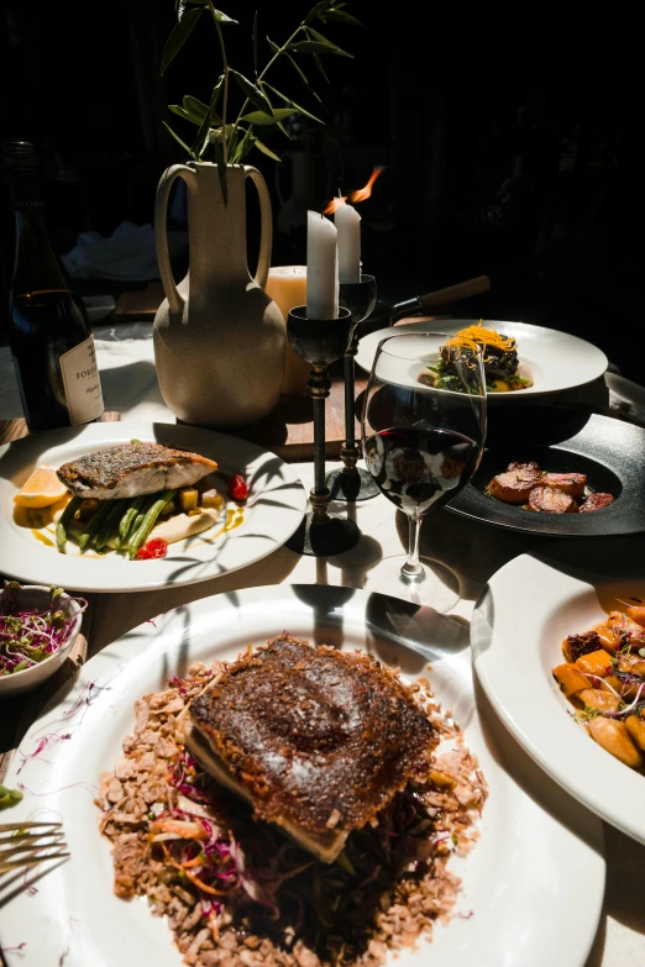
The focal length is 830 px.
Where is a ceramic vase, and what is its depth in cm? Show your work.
Pixel: (218, 305)
Endpoints: (210, 164), (223, 429)
Size in pixels = √((223 - 210)² + (429 - 164)²) = 265 px
Physical size ≈ 26.5 cm
Distance = focal length × physical size / size in pixels = 830 × 26.5 / 265 = 83.0 cm
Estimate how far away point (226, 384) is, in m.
0.843
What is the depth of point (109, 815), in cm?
45.9
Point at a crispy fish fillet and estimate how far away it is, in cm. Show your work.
Pixel: (310, 739)
Endpoints: (189, 709), (429, 766)
Size in pixels = √((429 - 189)² + (766 - 709)²) = 247 px
Physical size ≈ 13.7 cm
Distance = focal length × physical size / size in pixels = 830 × 13.7 / 247 = 46.0 cm
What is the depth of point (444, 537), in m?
0.726
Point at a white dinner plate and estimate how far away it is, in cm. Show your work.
Pixel: (534, 353)
Endpoints: (361, 341), (608, 363)
Size in pixels = √((608 - 361)² + (363 - 341)²) = 248 px
Physical size ≈ 29.6 cm
Distance = focal length × physical size / size in pixels = 830 × 29.6 / 248 = 99.1 cm
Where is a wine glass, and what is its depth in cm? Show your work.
Pixel: (423, 446)
Endpoints: (413, 599), (430, 332)
Size in pixels = √((430 - 413)² + (599 - 332)²) = 268 px
Physical size ≈ 19.4 cm
Distance = focal length × physical size / size in pixels = 830 × 19.4 / 268 = 60.1 cm
